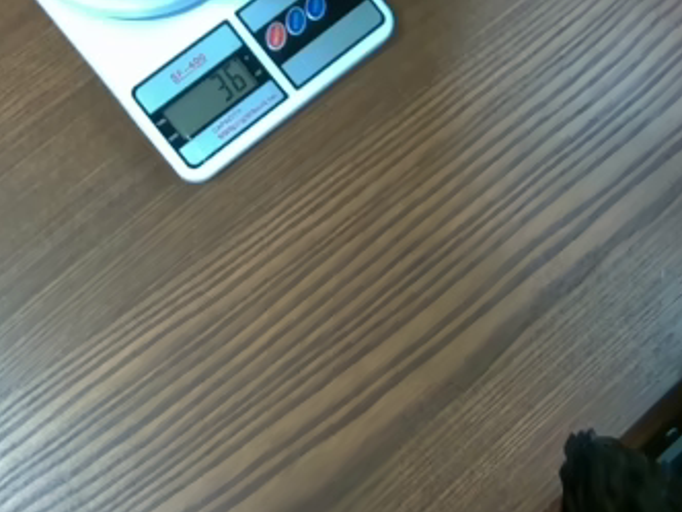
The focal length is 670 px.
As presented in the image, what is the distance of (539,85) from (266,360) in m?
0.225

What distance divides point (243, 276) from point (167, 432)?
92 mm

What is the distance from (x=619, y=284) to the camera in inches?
15.40

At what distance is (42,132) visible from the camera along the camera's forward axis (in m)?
0.357

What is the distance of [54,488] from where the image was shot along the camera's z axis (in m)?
0.335

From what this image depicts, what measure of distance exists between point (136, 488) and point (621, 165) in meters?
0.324

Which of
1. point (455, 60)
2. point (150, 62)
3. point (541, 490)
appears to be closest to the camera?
point (150, 62)

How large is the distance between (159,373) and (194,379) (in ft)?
0.062

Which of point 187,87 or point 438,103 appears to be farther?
point 438,103

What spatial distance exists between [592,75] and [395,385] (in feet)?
0.709

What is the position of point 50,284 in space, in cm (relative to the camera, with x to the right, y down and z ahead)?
(-15.8, 1.6, 34.8)

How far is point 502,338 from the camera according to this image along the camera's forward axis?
14.88 inches

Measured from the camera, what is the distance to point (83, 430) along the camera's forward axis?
341 millimetres

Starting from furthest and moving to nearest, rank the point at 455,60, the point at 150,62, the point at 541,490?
the point at 455,60
the point at 541,490
the point at 150,62

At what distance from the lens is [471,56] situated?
0.397 meters

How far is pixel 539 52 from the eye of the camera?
40.3 centimetres

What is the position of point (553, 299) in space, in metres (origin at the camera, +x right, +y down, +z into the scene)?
(0.116, 0.024, 0.385)

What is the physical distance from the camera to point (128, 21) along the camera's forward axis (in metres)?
0.346

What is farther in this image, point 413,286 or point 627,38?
point 627,38

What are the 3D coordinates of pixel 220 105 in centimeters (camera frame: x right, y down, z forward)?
(-6.5, -8.1, 35.3)

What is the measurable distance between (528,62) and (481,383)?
18.8 cm

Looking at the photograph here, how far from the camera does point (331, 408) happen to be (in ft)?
1.183

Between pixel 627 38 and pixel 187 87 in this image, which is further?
pixel 627 38
